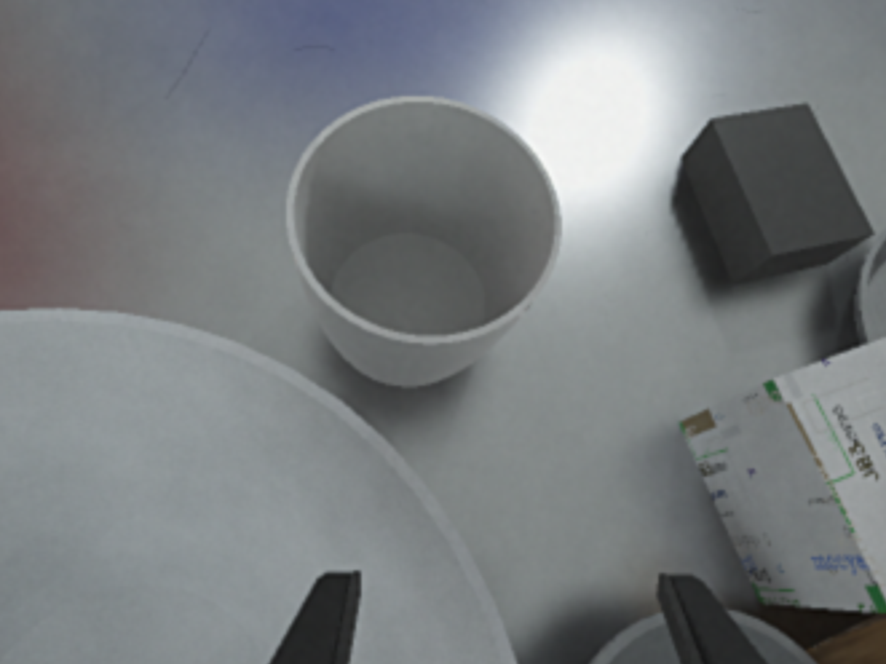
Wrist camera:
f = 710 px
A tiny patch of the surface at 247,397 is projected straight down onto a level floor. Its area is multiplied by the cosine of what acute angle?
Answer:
61°
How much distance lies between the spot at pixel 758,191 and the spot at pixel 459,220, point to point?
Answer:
4.3 inches
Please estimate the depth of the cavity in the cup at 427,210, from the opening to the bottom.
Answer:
2.8 inches
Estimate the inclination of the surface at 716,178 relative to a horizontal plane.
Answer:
90°
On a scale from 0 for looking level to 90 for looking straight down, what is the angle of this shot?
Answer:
71°
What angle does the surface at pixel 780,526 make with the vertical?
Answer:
0°
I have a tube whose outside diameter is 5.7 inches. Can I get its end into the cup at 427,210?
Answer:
no
